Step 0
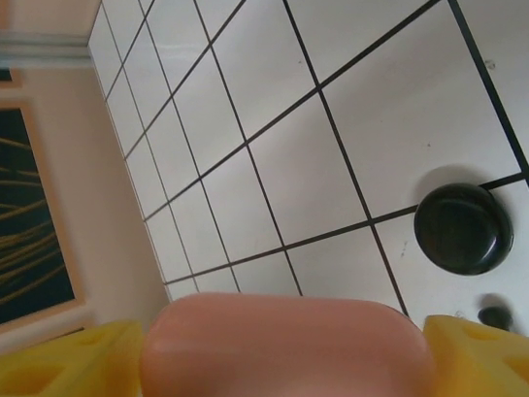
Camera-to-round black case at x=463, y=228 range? About 19 cm.
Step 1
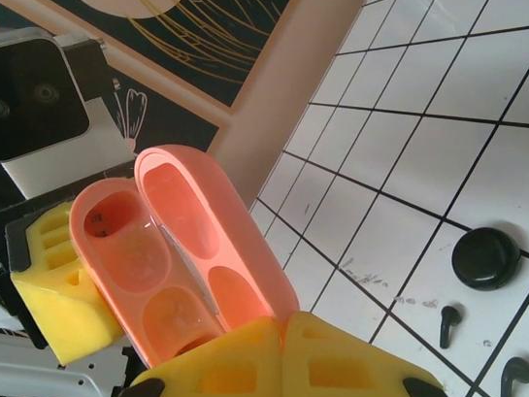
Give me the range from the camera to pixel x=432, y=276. About 33 cm.
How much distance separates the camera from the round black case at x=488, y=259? About 28 cm.
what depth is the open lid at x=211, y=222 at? About 9 cm.
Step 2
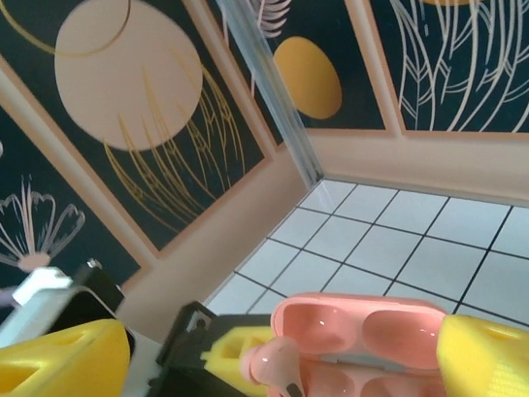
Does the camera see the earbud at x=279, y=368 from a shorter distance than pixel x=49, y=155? Yes.
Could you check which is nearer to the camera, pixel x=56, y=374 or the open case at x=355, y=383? Pixel x=56, y=374.
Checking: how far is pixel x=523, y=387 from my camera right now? About 6 cm.
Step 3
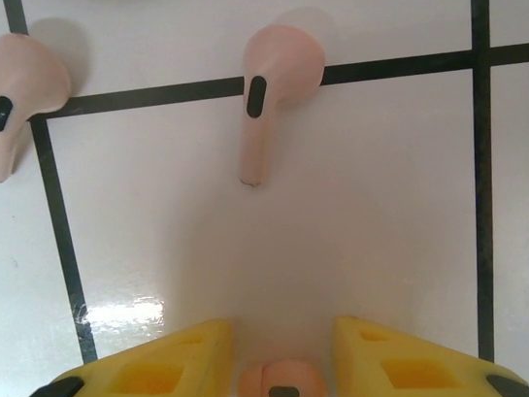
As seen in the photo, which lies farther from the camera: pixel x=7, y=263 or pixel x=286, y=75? Pixel x=7, y=263.
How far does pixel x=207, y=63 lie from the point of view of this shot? About 8 cm.
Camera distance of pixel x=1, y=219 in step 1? About 15 cm.
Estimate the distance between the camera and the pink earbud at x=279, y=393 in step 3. About 9 cm.
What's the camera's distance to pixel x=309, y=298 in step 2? About 13 cm.
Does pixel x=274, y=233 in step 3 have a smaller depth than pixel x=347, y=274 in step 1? Yes.
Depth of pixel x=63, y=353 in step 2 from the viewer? About 7 cm.
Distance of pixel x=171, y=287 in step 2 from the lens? About 76 cm.
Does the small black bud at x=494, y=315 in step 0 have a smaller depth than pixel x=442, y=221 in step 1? Yes.
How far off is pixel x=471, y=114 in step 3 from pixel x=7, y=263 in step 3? About 11 cm.
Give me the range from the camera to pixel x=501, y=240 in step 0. About 18 cm.
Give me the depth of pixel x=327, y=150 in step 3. About 9 cm.
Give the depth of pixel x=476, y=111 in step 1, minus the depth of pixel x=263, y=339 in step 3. 27 cm.
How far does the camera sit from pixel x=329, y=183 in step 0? About 28 cm.
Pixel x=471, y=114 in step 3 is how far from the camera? About 8 cm.
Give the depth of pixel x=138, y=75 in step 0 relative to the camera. About 50 cm.
